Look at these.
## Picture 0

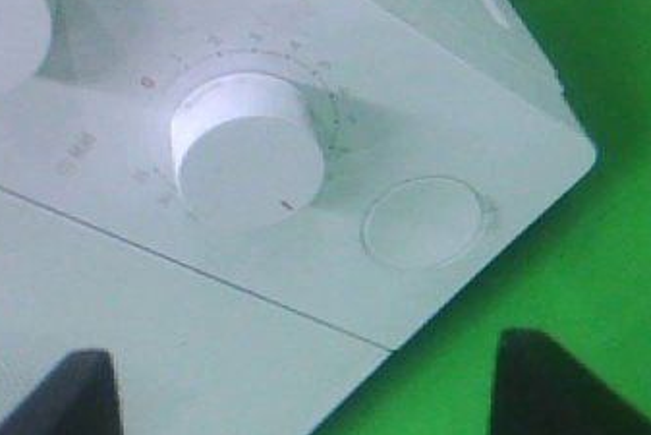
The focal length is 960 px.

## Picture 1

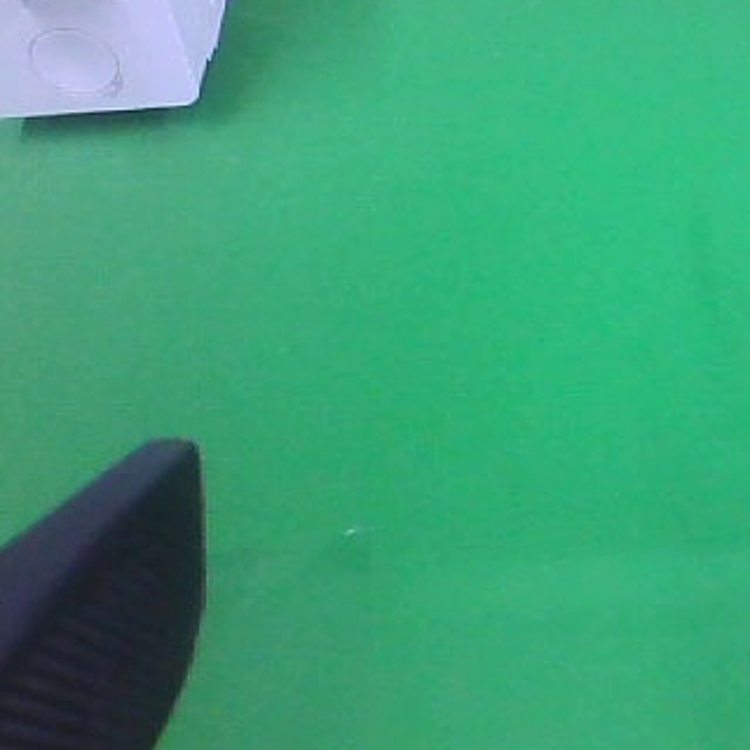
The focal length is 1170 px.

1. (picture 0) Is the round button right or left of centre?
right
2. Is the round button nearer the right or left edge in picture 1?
left
